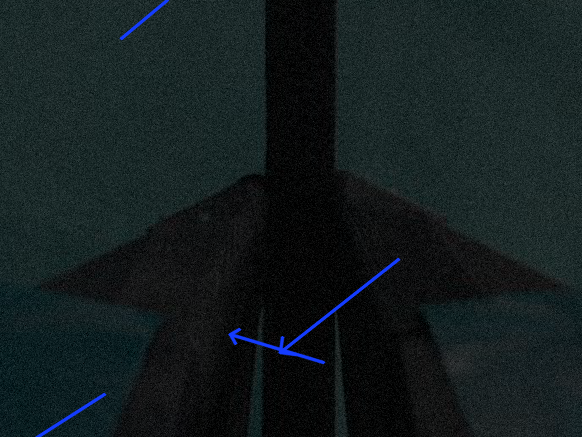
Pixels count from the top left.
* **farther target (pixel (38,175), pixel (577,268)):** Pixel (577,268)
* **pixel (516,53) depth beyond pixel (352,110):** 7.6 cm
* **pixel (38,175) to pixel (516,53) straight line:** 27.6 cm
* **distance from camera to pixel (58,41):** 43.0 cm
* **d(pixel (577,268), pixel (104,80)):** 22.5 cm
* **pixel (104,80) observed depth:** 42.9 cm
